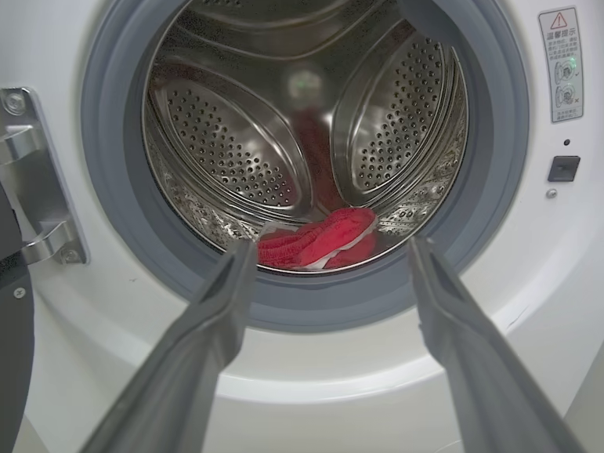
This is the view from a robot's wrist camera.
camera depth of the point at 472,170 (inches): 13.3
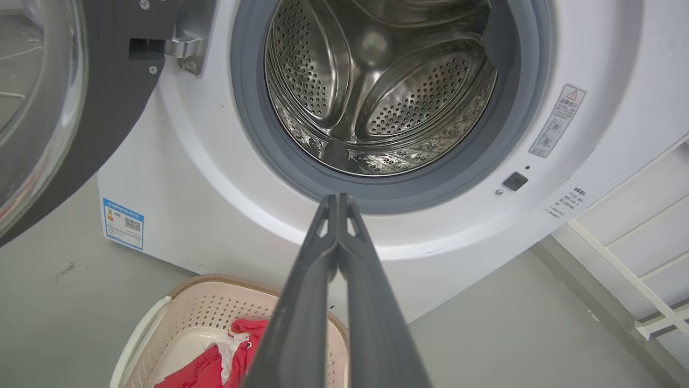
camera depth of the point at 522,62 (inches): 10.3
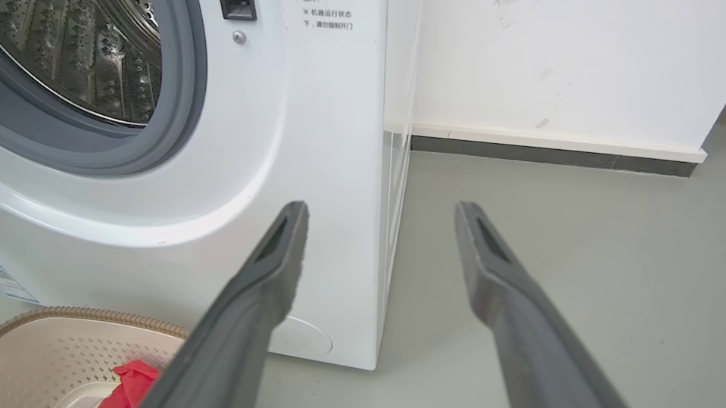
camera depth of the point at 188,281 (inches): 17.6
